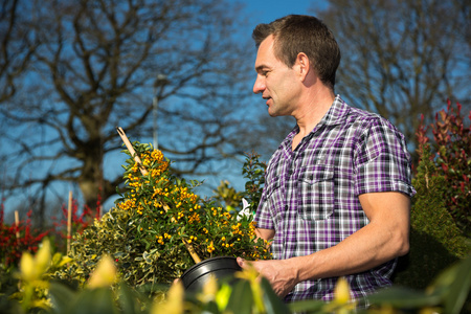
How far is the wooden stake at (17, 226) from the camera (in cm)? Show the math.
Edges: (16, 210), (17, 238)
Physical size ≈ 36.8 cm
Size in the image = √((17 - 16)² + (238 - 210)²) = 28 px
Focal length ≈ 430 px
Depth = focal length × physical size / size in the image = 430 × 36.8 / 28 = 565.1 cm
